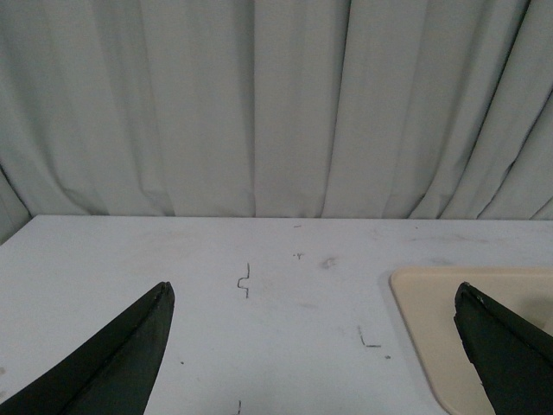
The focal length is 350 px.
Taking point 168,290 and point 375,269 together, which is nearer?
point 168,290

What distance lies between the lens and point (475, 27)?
0.43 metres

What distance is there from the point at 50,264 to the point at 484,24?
2.217 feet

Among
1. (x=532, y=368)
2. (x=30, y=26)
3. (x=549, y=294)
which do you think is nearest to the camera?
(x=532, y=368)

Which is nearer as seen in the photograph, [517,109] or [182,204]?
[517,109]

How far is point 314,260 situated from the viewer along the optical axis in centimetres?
52.1

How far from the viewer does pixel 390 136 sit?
51.0 centimetres

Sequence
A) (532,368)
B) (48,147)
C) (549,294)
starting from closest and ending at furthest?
(532,368) < (549,294) < (48,147)

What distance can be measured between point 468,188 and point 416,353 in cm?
31.8

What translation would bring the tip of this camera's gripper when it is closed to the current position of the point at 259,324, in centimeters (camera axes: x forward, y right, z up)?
(31.3, -2.9, -11.3)

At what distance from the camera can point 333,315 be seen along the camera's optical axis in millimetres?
430

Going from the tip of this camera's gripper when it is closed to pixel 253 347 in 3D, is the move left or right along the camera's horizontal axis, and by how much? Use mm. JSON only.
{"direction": "left", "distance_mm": 34}

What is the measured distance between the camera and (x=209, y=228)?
1.947 ft

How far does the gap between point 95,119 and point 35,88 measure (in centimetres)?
9.0

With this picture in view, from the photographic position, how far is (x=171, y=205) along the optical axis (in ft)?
1.99

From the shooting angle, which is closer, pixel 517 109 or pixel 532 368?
pixel 532 368

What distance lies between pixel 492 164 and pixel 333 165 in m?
0.25

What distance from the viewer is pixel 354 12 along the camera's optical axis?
416mm

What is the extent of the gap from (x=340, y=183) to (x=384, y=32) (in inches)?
8.89

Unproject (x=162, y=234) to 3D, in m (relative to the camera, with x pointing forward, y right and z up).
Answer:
(0.576, -0.190, -0.037)

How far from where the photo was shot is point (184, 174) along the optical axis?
21.76 inches

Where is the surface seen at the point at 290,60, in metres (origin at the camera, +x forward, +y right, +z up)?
(0.447, 0.019, 0.197)

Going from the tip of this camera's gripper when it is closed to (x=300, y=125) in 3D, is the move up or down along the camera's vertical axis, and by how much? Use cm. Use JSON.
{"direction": "up", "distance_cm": 14.7}

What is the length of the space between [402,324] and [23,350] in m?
0.44

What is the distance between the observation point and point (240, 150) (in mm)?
530

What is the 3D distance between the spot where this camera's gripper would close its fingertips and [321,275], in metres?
0.40

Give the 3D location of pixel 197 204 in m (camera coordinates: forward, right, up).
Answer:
(0.599, -0.137, 0.014)
